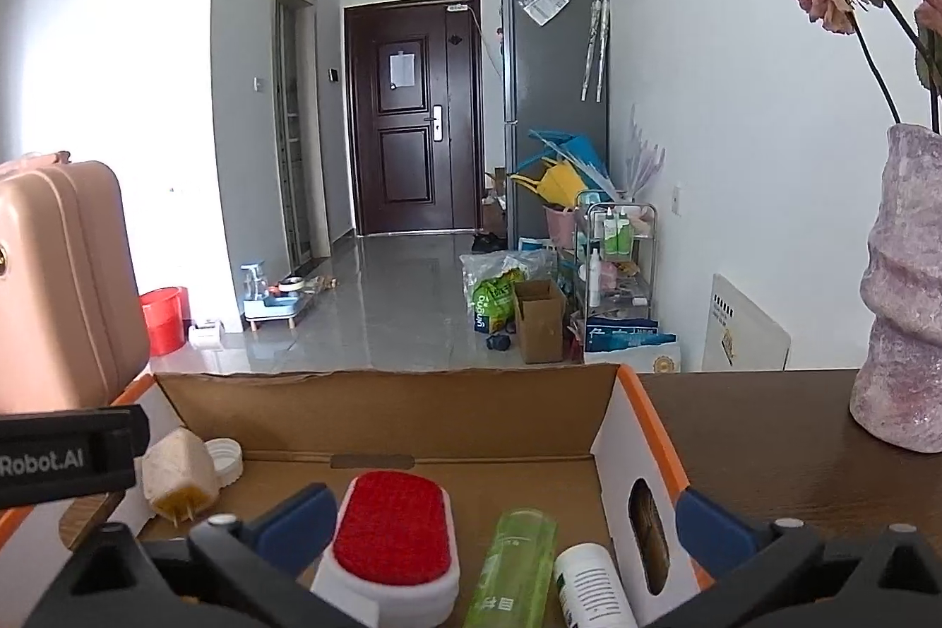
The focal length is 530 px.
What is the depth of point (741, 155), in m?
1.10
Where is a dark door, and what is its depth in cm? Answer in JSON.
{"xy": [411, 117], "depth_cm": 415.9}
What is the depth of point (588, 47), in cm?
241.8
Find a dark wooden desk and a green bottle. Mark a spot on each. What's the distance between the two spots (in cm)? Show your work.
Dark wooden desk: at (823, 463), depth ≈ 32.7 cm
Green bottle: at (514, 568), depth ≈ 22.3 cm
Offset in the image plane ≈ 22.6 cm
Depth offset = 32.7 - 22.3 = 10.4 cm
Total distance = √(offset in the image plane² + depth offset²) = √(22.6² + 10.4²) = 24.9 cm
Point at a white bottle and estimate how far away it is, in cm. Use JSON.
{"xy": [591, 585], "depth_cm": 21.6}
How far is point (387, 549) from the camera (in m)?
0.20
